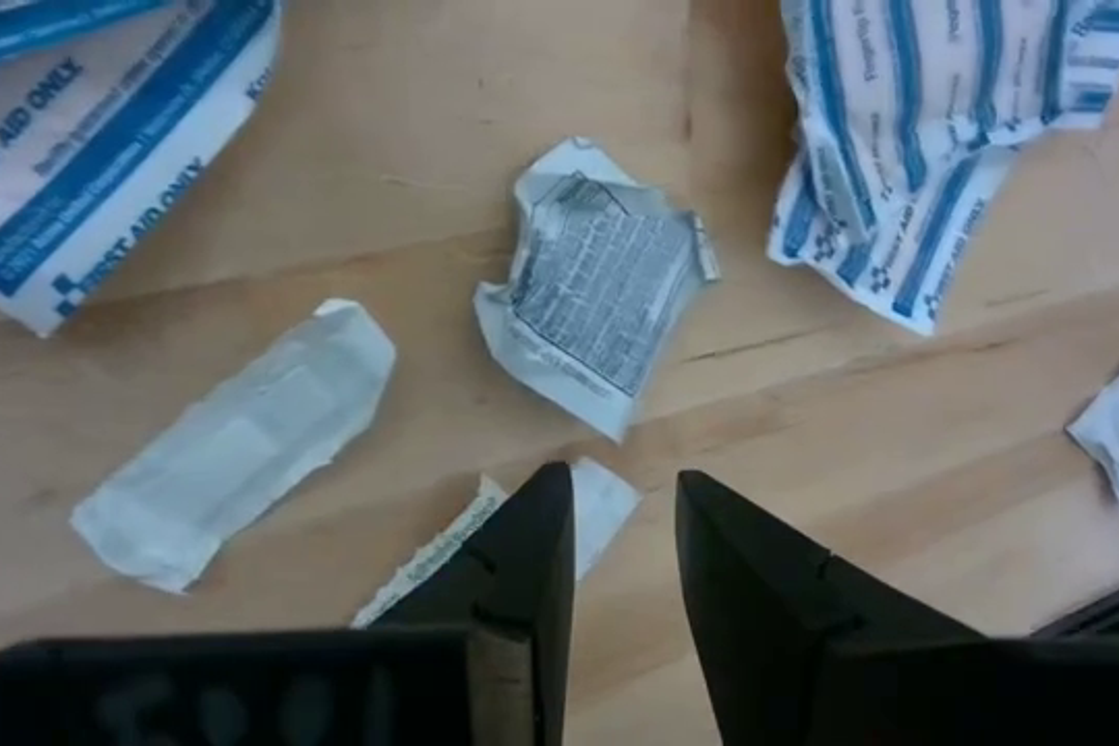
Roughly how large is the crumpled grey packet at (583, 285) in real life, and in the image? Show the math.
True size ≈ 4.2 cm
Edges: (525, 383), (644, 184)
Apparent size = √((644 - 525)² + (383 - 184)²) = 232 px
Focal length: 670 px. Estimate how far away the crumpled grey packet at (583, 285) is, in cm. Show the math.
Depth = focal length · true size / apparent size = 670 · 4.2 / 232 = 12.1 cm
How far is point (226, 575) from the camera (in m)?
0.123
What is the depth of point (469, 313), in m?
0.120
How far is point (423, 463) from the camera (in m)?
0.129
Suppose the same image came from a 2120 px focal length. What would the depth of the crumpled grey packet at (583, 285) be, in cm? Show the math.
Depth = focal length · true size / apparent size = 2120 · 4.2 / 232 = 38.4 cm
